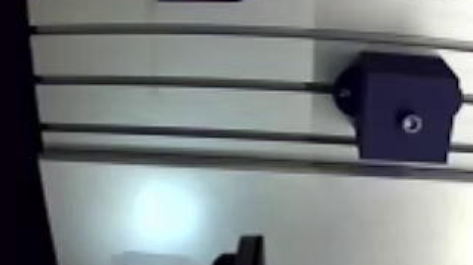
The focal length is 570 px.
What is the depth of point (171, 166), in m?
0.536
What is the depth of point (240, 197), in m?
0.551
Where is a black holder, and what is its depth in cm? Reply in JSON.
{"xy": [395, 91], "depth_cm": 43.9}
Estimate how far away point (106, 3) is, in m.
0.475
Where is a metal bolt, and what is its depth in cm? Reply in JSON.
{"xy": [409, 122], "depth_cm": 44.8}
